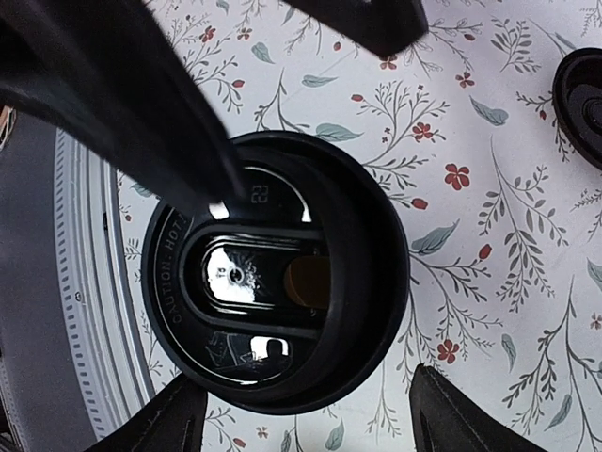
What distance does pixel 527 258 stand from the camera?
0.513 feet

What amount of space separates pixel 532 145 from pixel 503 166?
0.086ft

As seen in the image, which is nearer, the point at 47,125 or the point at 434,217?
the point at 434,217

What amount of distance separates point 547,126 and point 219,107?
0.796 feet

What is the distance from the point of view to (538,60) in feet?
0.528

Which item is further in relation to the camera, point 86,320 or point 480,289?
point 86,320

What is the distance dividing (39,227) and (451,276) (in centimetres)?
47.9

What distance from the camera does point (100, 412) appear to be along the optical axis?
0.857 ft

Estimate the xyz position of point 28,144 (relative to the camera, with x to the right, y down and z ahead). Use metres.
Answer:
(-0.461, -0.133, 0.392)

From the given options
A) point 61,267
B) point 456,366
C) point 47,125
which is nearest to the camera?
point 456,366

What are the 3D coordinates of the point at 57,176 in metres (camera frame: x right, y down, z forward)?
(-0.316, -0.061, 0.329)

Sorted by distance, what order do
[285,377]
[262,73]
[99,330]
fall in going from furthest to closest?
[99,330] > [262,73] > [285,377]

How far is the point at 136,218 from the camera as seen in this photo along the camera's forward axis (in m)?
0.262

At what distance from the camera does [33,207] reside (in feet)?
1.155

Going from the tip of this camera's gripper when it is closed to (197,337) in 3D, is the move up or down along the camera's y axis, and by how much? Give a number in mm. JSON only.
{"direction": "up", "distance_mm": 19}

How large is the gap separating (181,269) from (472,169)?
0.169 m

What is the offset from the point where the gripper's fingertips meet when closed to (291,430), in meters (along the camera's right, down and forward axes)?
(-0.009, 0.092, 0.099)

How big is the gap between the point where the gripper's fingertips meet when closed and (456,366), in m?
0.119

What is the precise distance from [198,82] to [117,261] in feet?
0.595

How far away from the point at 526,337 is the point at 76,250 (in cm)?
40.9

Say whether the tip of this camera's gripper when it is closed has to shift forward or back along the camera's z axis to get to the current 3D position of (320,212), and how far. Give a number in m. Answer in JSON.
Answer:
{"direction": "back", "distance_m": 0.017}

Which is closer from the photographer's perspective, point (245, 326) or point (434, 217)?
point (245, 326)

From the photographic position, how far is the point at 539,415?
13.8cm

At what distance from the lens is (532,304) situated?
15.2cm

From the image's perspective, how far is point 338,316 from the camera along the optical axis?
7.0cm

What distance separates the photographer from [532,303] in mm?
152

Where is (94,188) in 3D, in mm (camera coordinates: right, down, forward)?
(-223, -38, 294)
